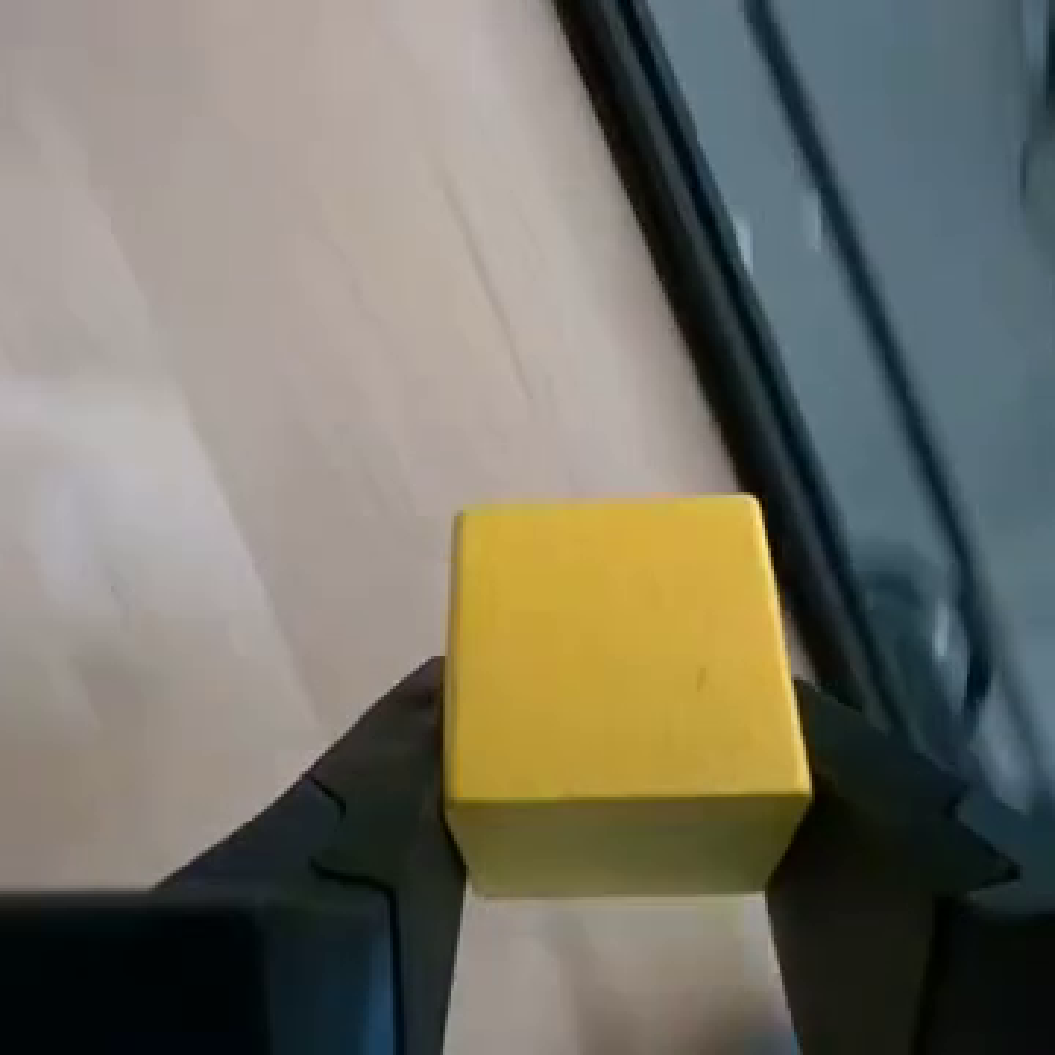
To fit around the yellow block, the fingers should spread 0.03 m.
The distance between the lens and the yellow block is 0.08 m.
